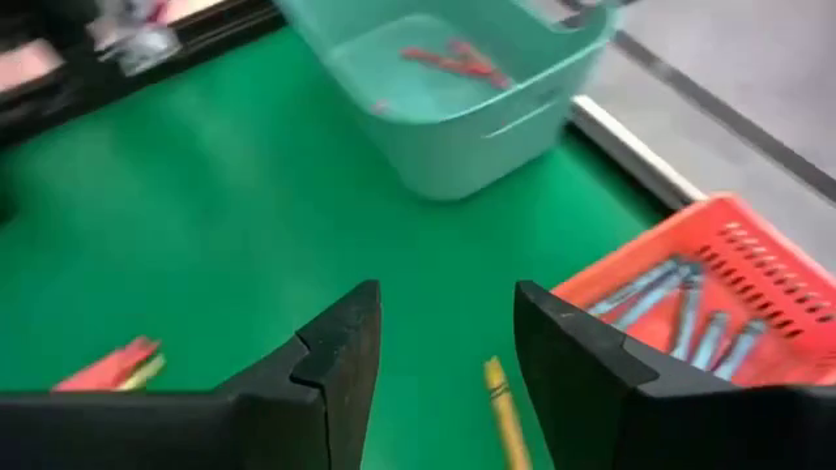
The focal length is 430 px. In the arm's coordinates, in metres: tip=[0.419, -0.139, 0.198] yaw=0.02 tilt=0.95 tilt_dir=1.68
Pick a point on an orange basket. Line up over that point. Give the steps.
Orange basket: at (669, 244)
Where the gripper would land: (471, 427)
Offset right in the image ~ 0.142 m
Offset up in the image ~ 0.105 m
Image right, in the arm's axes = (cos(yaw), sin(yaw)) = (cos(0.02), sin(0.02)) = (1.000, 0.020)
Image up, in the arm's axes = (-sin(yaw), cos(yaw)) = (-0.020, 1.000)
Move = offset right * image right + offset up * image up = 0.142 * (1.000, 0.020) + 0.105 * (-0.020, 1.000) = (0.140, 0.108) m
New position = tip + move = (0.419, -0.139) + (0.140, 0.108) = (0.559, -0.031) m
Distance to move = sqrt(0.140**2 + 0.108**2) = 0.177 m
Lined up to begin with (within 0.02 m)? 0.177 >= 0.02, so no
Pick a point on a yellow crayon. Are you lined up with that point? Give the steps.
Yellow crayon: at (503, 405)
Where the gripper would land: (471, 427)
Offset right in the image ~ 0.021 m
Offset up in the image ~ 0.012 m
Image right, in the arm's axes = (cos(yaw), sin(yaw)) = (cos(0.02), sin(0.02)) = (1.000, 0.020)
Image up, in the arm's axes = (-sin(yaw), cos(yaw)) = (-0.020, 1.000)
Move = offset right * image right + offset up * image up = 0.021 * (1.000, 0.020) + 0.012 * (-0.020, 1.000) = (0.021, 0.012) m
New position = tip + move = (0.419, -0.139) + (0.021, 0.012) = (0.440, -0.127) m
Distance to move = sqrt(0.021**2 + 0.012**2) = 0.024 m
Lined up (within 0.02 m)? 0.024 >= 0.02, so no
